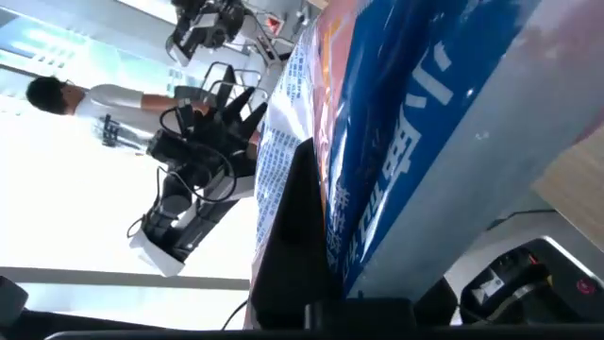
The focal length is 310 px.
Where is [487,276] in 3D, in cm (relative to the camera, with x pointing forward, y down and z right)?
(93.2, 32.5, 56.9)

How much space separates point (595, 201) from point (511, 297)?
0.717 meters

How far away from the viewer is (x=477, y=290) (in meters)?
0.940

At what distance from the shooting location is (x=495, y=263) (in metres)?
0.927

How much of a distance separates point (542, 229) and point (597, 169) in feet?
2.300

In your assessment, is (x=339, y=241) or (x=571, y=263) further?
(x=571, y=263)

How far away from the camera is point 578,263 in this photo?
0.783 meters

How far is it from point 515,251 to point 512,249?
0.010m

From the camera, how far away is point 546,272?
826 mm

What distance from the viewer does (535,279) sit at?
84.5 cm

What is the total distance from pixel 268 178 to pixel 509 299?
3.366ft

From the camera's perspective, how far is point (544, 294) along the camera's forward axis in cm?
82.0

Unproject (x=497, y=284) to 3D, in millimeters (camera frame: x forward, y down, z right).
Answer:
(905, 342, 584)

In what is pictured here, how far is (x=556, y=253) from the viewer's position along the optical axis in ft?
2.720

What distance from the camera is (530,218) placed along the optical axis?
90.8cm

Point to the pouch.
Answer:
(426,123)
